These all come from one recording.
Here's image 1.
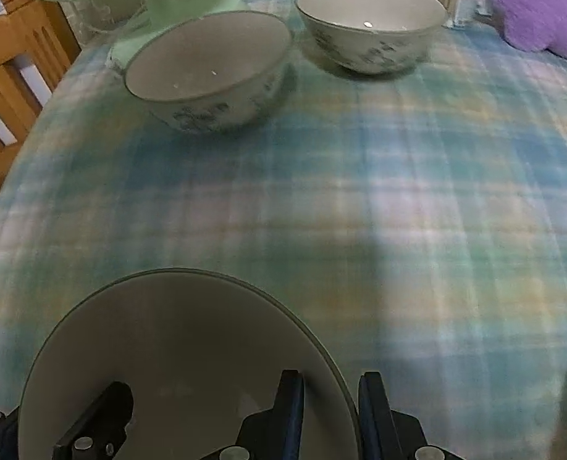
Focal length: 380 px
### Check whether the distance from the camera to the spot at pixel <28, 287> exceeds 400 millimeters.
no

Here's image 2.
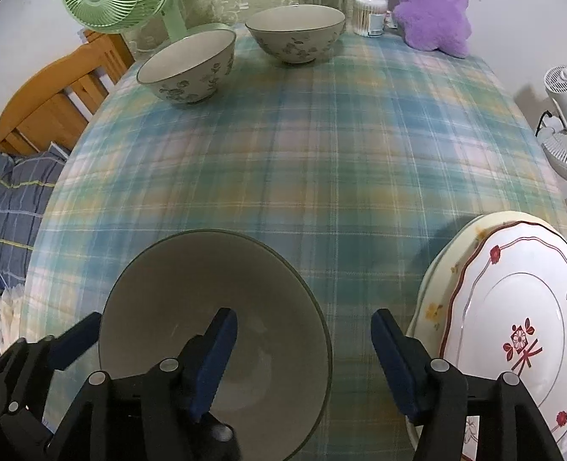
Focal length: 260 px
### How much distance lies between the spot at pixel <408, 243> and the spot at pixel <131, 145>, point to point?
about 328 millimeters

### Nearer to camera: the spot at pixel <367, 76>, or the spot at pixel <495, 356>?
the spot at pixel <495, 356>

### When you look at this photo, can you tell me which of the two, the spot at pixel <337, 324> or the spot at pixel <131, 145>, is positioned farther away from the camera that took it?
the spot at pixel <131, 145>

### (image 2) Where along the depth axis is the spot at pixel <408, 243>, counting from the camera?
about 184 millimeters

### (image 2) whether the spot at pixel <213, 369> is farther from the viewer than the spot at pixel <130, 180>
no

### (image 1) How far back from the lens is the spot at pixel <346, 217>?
about 243 millimeters

